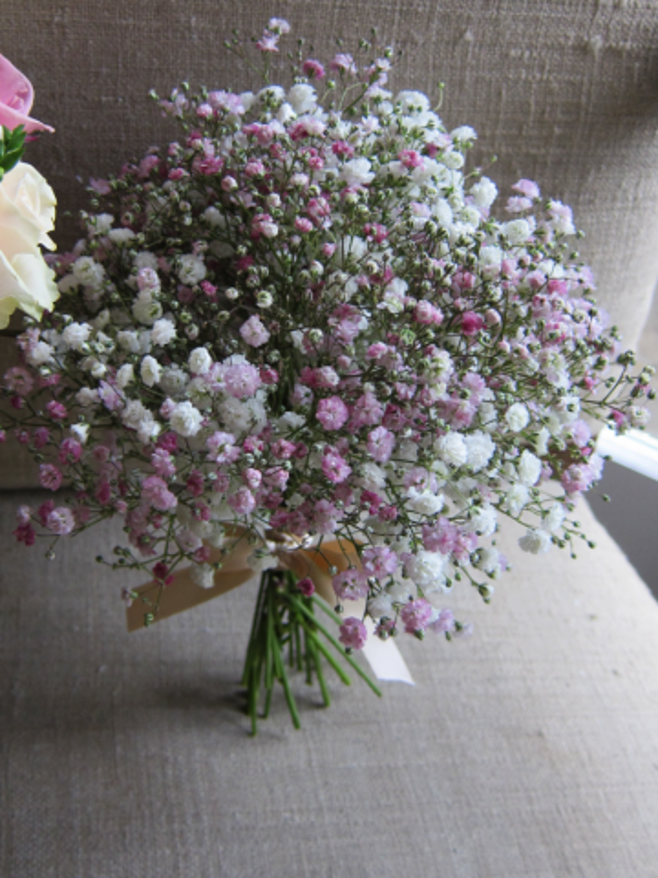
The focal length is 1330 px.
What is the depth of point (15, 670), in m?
0.569
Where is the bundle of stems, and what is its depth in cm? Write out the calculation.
Location: (291, 646)
Endpoints: (289, 571), (295, 727)
Size in the image = √((295 - 289)² + (727 - 571)²) = 156 px
Real size ≈ 6.5 cm
Depth = focal length × real size / size in the image = 1330 × 6.5 / 156 = 55.4 cm
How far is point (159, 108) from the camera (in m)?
0.571
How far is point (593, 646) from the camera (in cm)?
60.3
